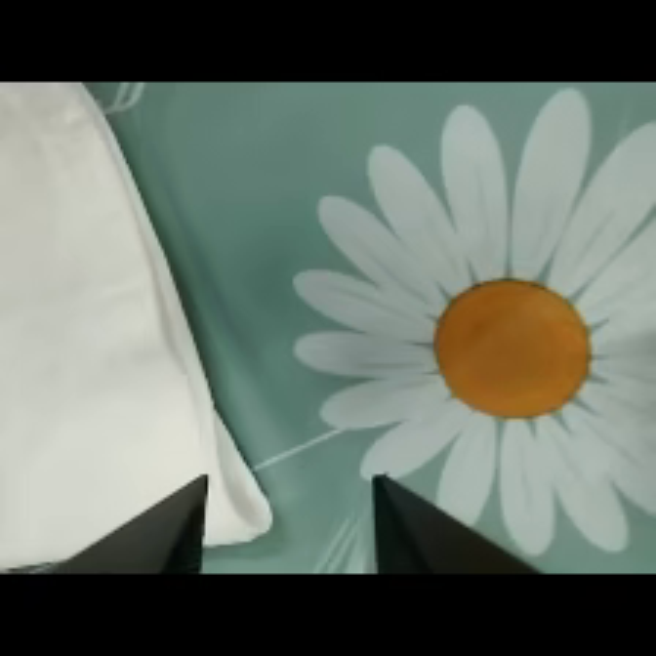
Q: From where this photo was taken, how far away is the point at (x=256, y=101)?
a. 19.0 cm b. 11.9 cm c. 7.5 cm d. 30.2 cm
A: a
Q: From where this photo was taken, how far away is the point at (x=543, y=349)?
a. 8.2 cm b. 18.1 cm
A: b
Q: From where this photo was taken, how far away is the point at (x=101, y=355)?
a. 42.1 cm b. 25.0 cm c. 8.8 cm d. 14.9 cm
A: b
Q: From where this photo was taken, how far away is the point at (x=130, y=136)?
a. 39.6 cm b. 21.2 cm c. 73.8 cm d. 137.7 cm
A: b
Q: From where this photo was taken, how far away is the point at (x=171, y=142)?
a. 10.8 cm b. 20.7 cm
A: b
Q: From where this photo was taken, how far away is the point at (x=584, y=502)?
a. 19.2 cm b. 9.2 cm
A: a
